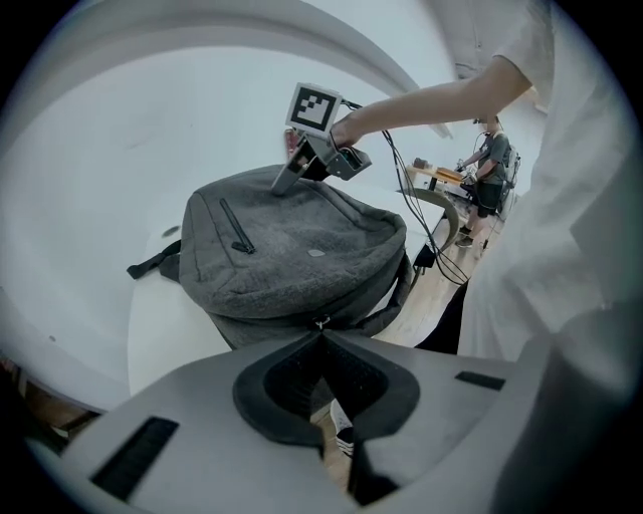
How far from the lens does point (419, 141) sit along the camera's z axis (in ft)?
4.244

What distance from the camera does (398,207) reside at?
0.393 m

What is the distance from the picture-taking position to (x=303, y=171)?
0.220 m

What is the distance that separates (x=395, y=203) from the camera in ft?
1.360

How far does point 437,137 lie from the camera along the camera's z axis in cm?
162.8

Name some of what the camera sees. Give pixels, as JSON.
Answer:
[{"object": "whole bag", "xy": [290, 252]}]

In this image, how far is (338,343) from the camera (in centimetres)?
8.5

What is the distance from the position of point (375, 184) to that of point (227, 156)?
1071 mm

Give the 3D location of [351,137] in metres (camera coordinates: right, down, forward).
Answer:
(0.050, -0.198, 0.208)

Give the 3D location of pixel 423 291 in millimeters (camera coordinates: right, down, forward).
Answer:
(823, 270, 1067)

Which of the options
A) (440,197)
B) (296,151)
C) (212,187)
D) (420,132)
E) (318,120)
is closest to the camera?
(318,120)

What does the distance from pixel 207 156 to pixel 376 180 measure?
1.139 m

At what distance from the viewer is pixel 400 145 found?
108.3 cm

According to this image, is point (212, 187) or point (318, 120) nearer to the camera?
point (318, 120)

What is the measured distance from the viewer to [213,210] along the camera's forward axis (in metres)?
0.228

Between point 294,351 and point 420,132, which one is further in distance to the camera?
point 420,132

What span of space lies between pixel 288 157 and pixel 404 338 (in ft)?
3.975

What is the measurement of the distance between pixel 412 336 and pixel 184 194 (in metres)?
1.373
